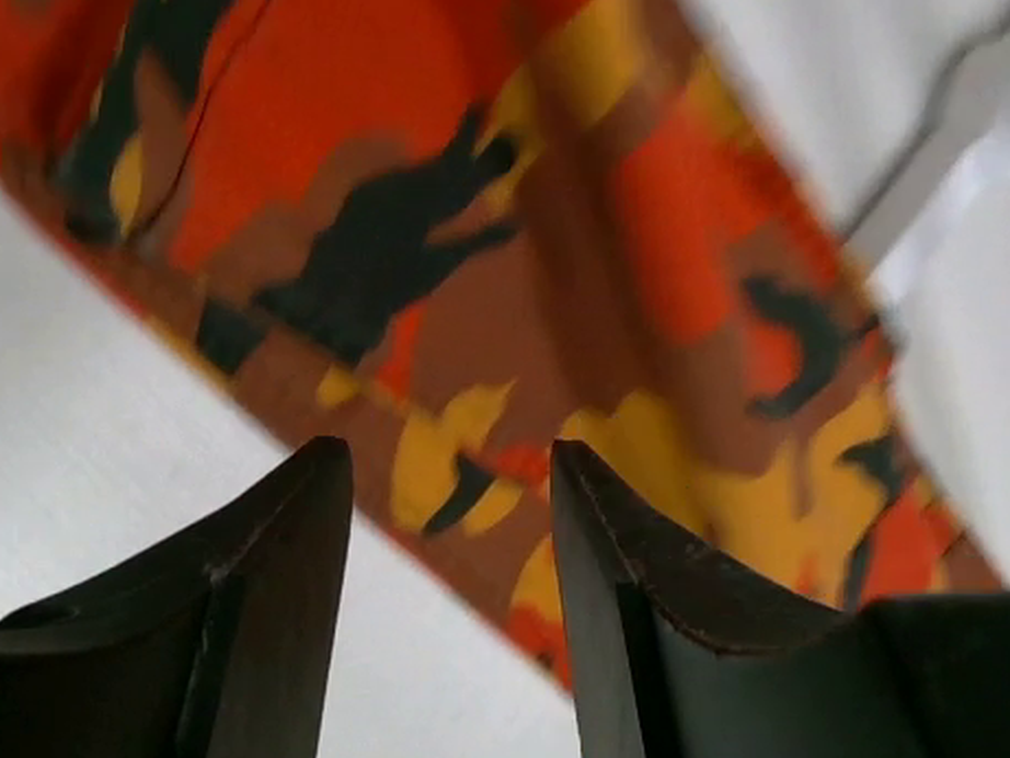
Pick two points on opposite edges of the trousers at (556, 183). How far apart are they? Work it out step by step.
True size: about 18.5 cm
Endpoints: (287, 443), (703, 42)
Apparent size = sqrt((703 - 287)^2 + (443 - 42)^2) = 578 px
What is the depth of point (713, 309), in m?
0.258
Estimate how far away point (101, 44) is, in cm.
18.2
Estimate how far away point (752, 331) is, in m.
0.282
